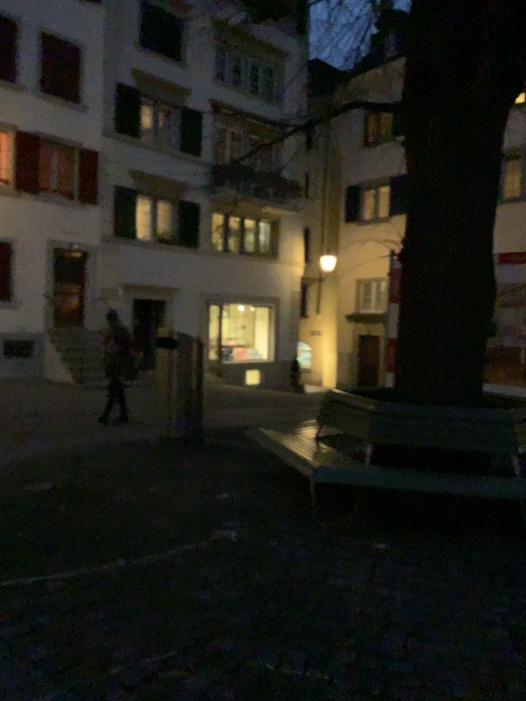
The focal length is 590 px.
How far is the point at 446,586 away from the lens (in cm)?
274

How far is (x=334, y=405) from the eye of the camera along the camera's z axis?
14.3 ft

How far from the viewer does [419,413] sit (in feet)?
12.4

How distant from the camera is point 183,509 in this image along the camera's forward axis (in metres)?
3.74

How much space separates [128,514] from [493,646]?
218 cm

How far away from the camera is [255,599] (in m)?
2.56

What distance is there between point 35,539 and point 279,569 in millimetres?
1313

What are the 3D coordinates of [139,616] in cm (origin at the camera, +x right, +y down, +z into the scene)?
(-49, 109, 235)

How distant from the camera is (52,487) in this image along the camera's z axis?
411 cm

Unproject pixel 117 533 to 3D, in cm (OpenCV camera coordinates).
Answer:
(-80, 107, 329)

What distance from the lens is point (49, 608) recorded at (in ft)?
7.77

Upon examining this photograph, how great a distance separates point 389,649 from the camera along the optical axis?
7.20 feet

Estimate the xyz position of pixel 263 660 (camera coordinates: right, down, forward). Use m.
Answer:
(0.00, 1.12, 2.09)

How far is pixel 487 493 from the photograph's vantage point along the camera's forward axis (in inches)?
135
